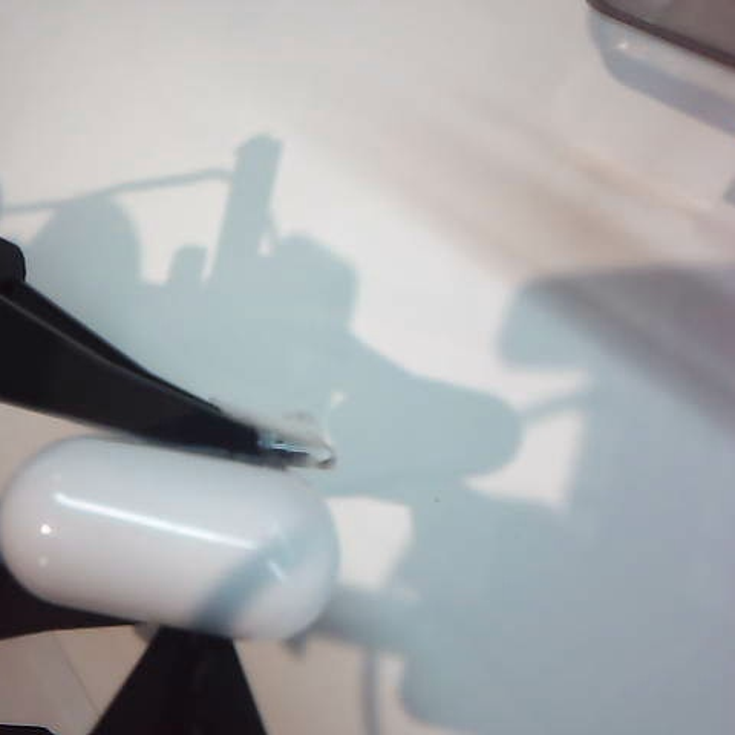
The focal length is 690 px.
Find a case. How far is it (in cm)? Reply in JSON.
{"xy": [167, 536], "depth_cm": 8.3}
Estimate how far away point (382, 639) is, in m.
0.20
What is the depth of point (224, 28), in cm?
27.8
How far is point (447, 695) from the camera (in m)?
0.19
